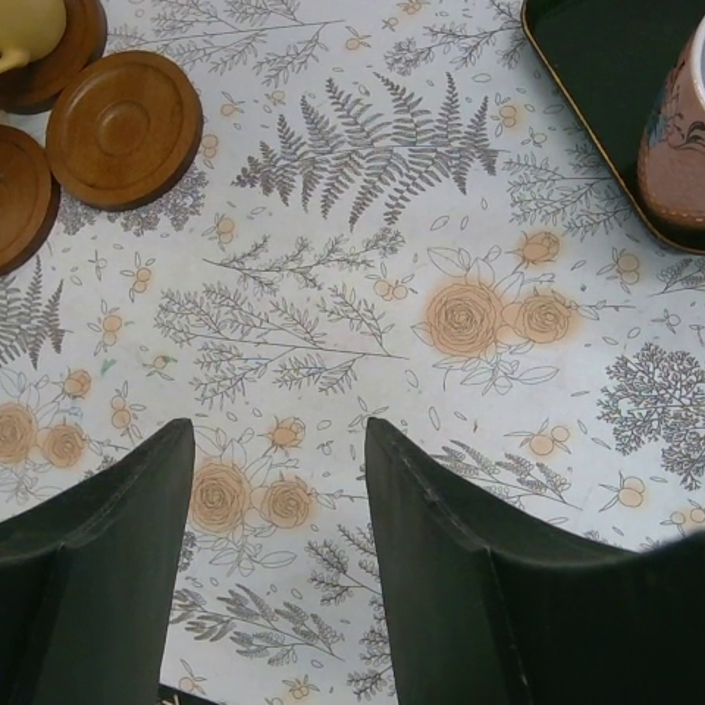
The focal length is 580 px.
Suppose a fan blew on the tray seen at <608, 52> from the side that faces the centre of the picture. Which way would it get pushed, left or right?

Right.

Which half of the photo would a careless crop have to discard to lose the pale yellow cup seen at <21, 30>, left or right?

Left.

